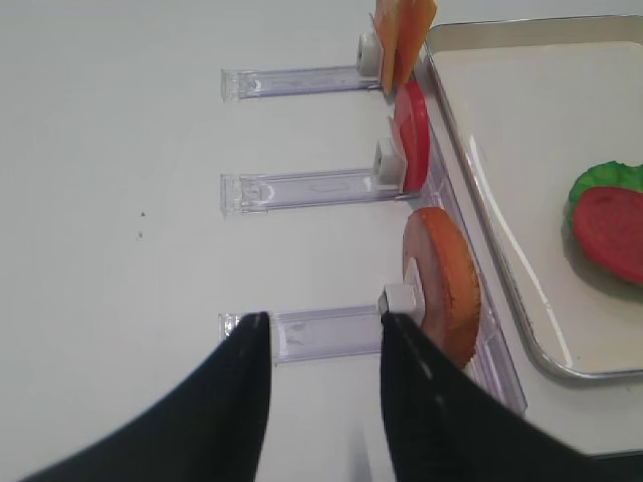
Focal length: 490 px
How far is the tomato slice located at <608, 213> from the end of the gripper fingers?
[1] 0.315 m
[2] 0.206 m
[1] 0.315 m
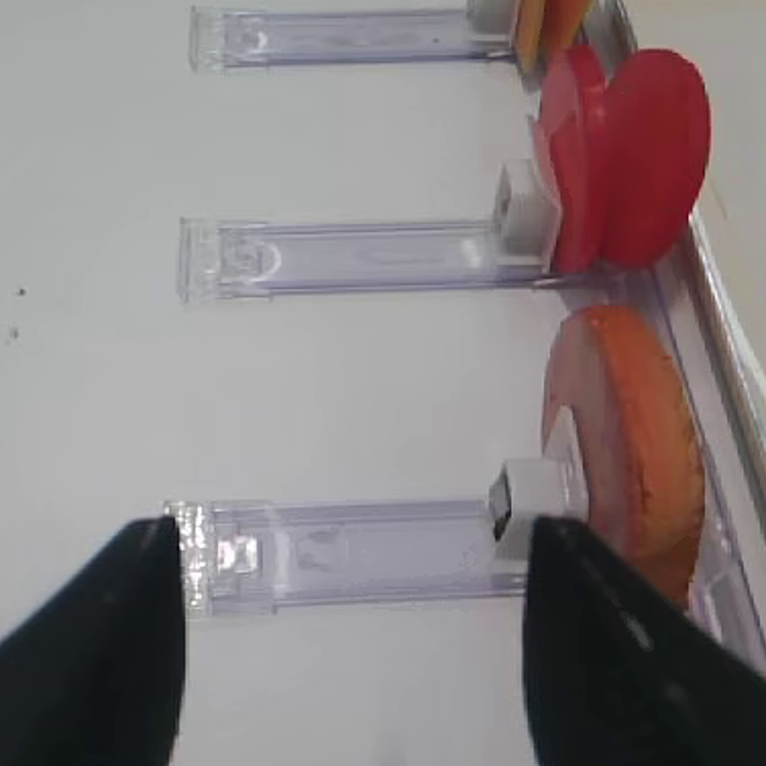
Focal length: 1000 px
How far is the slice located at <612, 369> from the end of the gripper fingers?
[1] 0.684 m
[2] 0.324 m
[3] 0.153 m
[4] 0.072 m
[3] 0.153 m
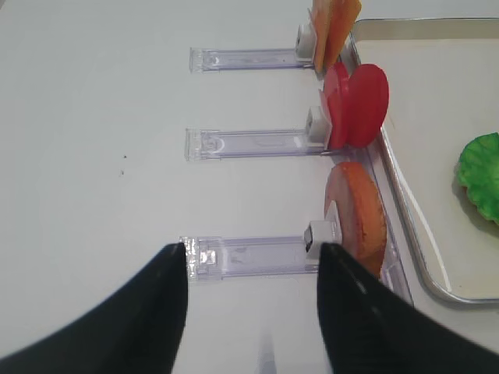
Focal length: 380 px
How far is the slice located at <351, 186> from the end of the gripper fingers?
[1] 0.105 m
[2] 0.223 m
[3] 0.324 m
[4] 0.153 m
[4] 0.153 m
